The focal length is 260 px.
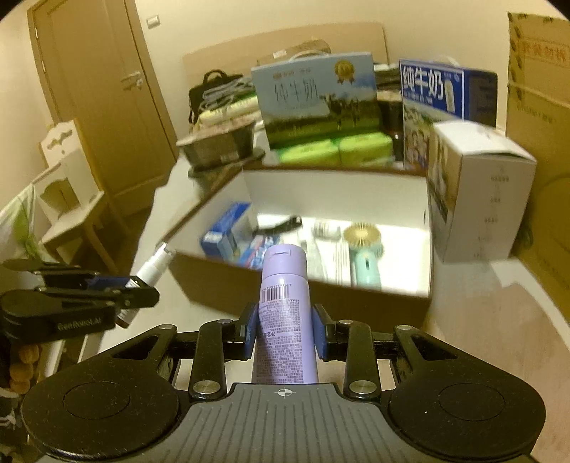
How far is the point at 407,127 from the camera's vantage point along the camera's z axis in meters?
0.54

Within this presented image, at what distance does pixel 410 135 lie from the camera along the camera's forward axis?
0.54m

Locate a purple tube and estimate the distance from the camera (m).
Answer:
(285,320), 0.123 m

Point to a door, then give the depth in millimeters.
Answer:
(99, 89), 1265 millimeters

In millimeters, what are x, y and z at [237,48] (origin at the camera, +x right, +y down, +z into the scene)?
(-283, -1203, 1275)

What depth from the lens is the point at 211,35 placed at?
4.015 feet

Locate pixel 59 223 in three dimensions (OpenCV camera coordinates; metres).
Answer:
(-1.319, -0.135, 1.151)

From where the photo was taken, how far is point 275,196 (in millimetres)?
511

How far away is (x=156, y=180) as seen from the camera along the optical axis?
1797 millimetres

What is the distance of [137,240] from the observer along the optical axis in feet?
5.06

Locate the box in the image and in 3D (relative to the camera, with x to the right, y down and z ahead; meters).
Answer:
(320, 295), at (0.035, 0.047, 0.250)

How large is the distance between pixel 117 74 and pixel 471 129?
6.417ft

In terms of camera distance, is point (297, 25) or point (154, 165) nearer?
point (297, 25)

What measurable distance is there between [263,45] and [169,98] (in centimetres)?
69.9

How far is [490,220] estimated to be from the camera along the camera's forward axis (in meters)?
0.30

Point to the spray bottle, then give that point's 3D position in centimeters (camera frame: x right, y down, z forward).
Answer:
(153, 267), at (-11.7, 1.9, 21.9)

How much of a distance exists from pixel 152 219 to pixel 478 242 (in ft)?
2.44

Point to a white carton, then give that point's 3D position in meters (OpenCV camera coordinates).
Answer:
[477,188], at (0.252, -0.076, 0.274)

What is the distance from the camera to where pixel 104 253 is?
1222 millimetres

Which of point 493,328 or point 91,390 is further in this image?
point 493,328

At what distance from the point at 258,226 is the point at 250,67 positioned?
1359mm
